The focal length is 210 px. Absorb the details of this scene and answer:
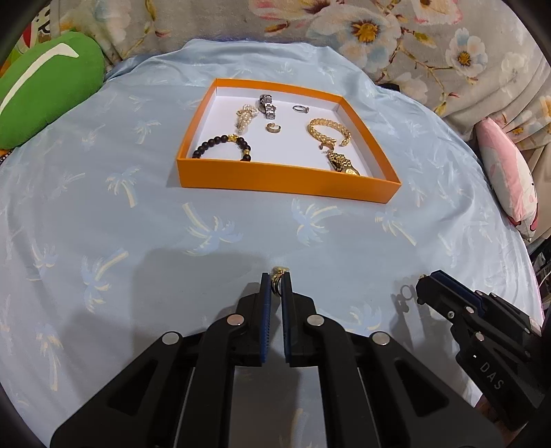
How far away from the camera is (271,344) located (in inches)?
4.43

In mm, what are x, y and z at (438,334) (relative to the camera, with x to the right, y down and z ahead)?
(146, 99, 128)

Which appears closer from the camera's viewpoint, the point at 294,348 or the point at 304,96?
the point at 294,348

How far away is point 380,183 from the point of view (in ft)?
0.585

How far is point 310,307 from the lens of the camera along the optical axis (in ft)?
0.291

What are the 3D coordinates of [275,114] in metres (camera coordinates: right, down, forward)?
(0.000, -0.145, 0.255)

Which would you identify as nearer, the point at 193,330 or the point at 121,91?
the point at 193,330

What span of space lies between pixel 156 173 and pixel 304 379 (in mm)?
201

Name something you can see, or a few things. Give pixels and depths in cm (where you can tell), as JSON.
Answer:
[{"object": "floral blanket", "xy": [344, 31]}, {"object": "gold ring", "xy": [277, 275]}, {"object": "gold bangle", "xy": [327, 132]}, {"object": "black bead bracelet", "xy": [220, 145]}, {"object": "blue palm-print cloth", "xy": [172, 241], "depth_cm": 13.8}, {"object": "pink pillow", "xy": [509, 175]}]

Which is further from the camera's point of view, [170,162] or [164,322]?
[170,162]

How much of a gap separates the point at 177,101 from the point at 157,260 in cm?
24.6

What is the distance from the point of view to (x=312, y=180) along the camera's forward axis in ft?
0.562

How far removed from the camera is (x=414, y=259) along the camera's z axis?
17.0 cm

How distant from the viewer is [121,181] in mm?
157

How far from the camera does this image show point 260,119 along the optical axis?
25.1 cm

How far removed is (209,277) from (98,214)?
116 mm

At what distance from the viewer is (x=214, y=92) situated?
25.5 cm

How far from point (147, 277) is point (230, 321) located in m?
0.079
